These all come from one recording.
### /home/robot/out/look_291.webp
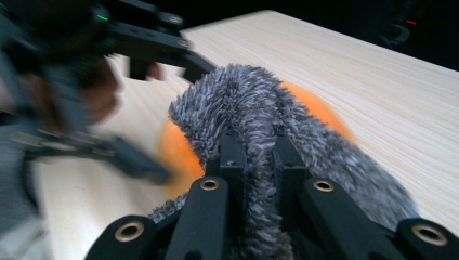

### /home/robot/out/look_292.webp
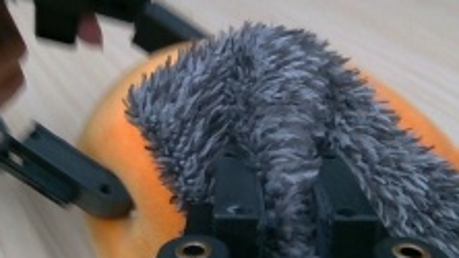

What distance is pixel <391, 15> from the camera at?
approximately 17.0 in

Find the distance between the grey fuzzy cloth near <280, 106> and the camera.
approximately 4.2 in

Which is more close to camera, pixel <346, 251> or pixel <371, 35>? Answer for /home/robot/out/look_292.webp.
pixel <346, 251>

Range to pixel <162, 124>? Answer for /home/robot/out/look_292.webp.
approximately 4.5 in

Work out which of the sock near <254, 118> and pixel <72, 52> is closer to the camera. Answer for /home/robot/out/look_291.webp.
the sock near <254, 118>

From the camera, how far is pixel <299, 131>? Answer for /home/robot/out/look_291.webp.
approximately 4.5 in

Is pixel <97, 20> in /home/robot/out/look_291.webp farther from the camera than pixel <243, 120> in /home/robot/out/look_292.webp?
yes

